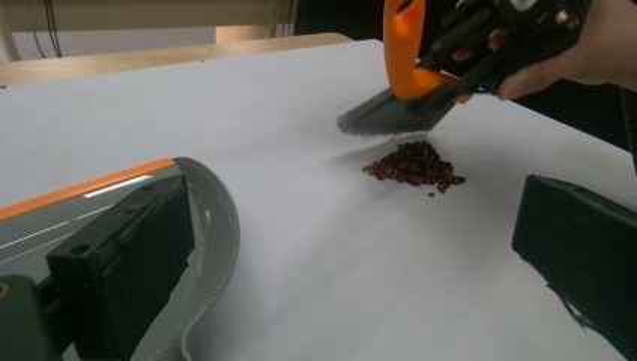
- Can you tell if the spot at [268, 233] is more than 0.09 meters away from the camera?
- yes
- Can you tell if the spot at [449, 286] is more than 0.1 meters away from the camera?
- yes
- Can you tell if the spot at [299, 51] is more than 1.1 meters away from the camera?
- no
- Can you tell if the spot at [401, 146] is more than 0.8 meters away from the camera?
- no
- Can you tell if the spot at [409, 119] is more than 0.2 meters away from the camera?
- yes
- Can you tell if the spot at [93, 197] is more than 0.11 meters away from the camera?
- yes
